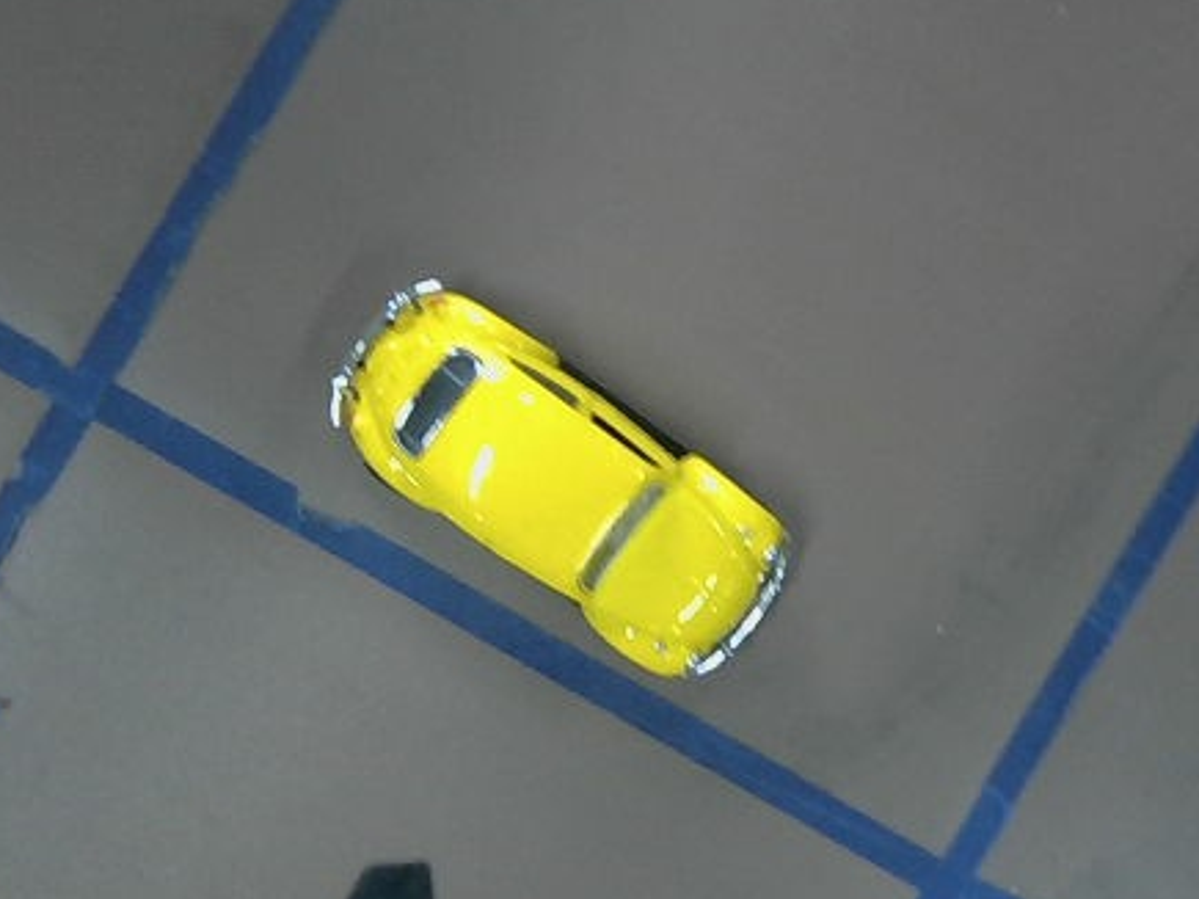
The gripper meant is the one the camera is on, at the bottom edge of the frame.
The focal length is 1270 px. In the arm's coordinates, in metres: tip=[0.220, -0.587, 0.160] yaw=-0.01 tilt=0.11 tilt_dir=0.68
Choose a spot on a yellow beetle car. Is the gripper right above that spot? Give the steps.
Yellow beetle car: at (456, 406)
Going straight down, the gripper lands at: (722, 650)
Offset right in the picture ≈ -0.060 m
Offset up in the picture ≈ 0.060 m
Picture right, in the arm's axes = (cos(yaw), sin(yaw)) = (cos(-0.01), sin(-0.01)) = (1.000, -0.010)
Picture up, in the arm's axes = (-sin(yaw), cos(yaw)) = (0.010, 1.000)
Move = offset right × picture right + offset up × picture up = -0.060 × (1.000, -0.010) + 0.060 × (0.010, 1.000) = (-0.059, 0.061) m
New position = tip + move = (0.220, -0.587) + (-0.059, 0.061) = (0.161, -0.526) m
Distance to move = √((-0.059)² + 0.061²) = 0.085 m
Lined up (within 0.02 m)? 0.085 ≥ 0.02, so no
